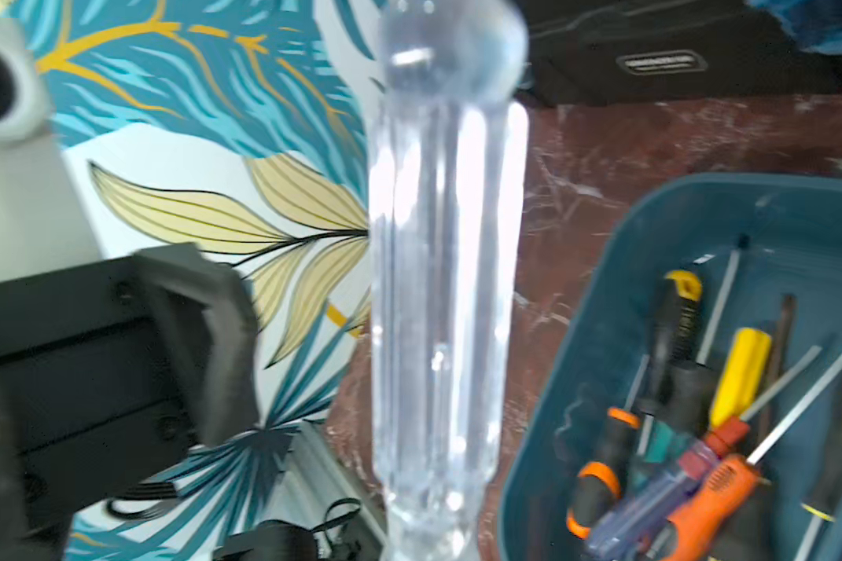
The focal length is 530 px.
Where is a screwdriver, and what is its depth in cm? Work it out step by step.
Pixel: (597, 490)
Opposite edges: (580, 537), (645, 357)
Apparent span = sqrt((645 - 580)**2 + (537 - 357)**2) = 191 px
Real span ~ 11.6 cm
Distance = focal length * real span / apparent span = 530 * 11.6 / 191 = 32.2 cm
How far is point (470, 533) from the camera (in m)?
0.075
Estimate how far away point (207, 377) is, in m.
0.162
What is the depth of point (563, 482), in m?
0.350
